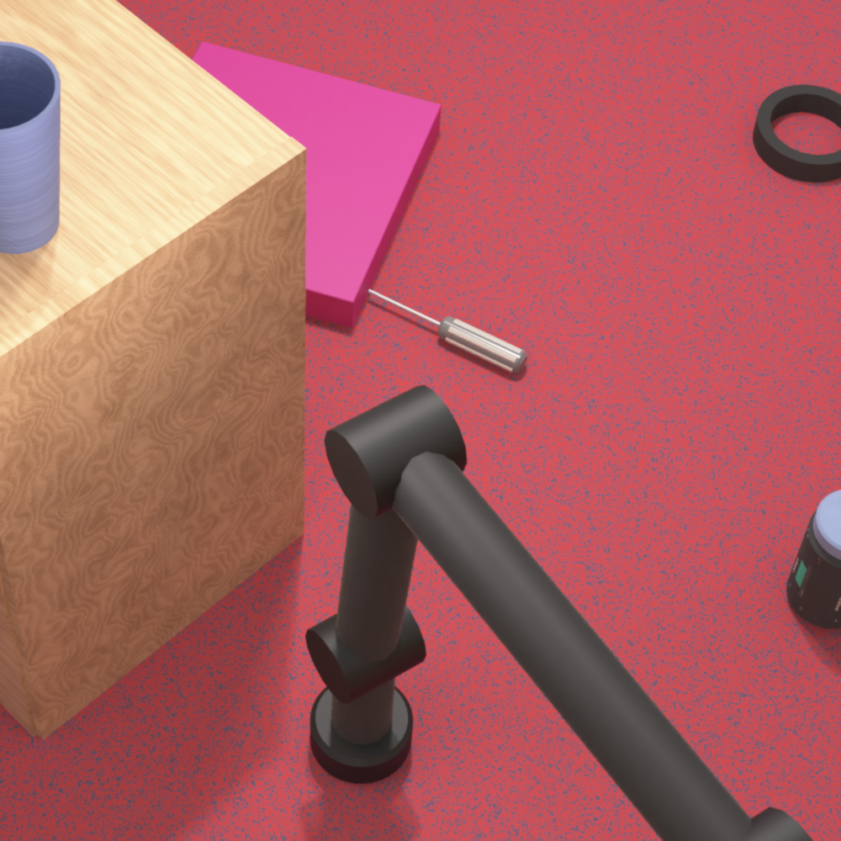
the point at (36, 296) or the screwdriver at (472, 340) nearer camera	The point at (36, 296).
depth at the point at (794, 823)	1.1 m.
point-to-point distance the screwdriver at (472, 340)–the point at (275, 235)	0.4 m.
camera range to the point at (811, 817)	1.5 m.
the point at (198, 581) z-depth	1.5 m.
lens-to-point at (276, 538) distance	1.6 m.
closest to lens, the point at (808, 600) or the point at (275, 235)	The point at (275, 235).
